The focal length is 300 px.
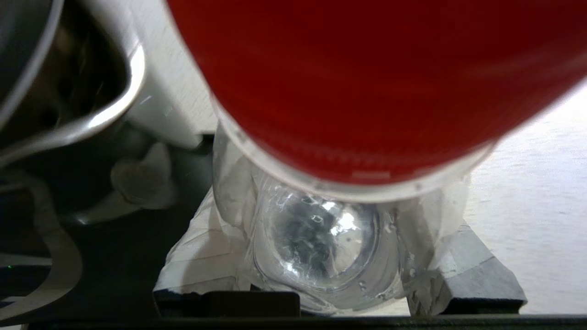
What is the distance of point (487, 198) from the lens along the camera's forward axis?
0.972 ft

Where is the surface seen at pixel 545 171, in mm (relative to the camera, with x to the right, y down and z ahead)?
(263, 5, 308)

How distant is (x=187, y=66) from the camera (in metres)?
0.338

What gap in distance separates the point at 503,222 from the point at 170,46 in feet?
1.330

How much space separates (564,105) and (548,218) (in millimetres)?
141

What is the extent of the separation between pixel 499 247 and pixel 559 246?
60 mm

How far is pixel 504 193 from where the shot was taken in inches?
11.77

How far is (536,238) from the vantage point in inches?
11.19

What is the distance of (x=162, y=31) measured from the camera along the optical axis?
347 millimetres

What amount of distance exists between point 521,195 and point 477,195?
4.7 centimetres

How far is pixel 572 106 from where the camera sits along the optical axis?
33.5cm

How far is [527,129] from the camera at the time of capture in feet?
1.061

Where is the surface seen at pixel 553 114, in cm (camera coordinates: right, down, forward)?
(29.1, -5.9, 33.0)

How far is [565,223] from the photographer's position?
29.0 centimetres

